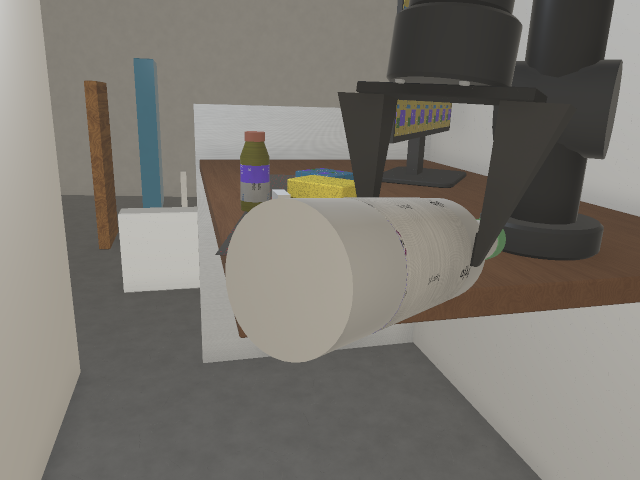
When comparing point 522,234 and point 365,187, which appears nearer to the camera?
point 365,187

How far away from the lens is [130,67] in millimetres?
3644

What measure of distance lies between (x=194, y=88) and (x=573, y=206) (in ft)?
11.61

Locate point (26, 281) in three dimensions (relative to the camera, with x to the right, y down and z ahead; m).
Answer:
(-0.578, 0.082, 0.987)

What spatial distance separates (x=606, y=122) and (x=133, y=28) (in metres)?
3.74

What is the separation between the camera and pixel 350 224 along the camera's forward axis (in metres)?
0.18

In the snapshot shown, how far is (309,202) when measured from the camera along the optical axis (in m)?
0.18

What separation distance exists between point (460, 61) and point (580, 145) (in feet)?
1.24

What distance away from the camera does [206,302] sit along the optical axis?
4.741ft

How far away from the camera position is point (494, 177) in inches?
9.62

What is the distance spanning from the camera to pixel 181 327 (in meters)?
1.72

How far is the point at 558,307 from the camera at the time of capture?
494 millimetres

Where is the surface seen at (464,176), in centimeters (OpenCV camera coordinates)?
(33.0, -14.5, 114.4)

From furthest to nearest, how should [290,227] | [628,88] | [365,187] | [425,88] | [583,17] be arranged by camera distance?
1. [628,88]
2. [583,17]
3. [365,187]
4. [425,88]
5. [290,227]

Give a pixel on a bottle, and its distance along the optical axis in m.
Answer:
[345,268], 0.166 m

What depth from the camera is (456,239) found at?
24.3cm

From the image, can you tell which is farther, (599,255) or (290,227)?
(599,255)

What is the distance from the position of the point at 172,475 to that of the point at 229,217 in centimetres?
65.3
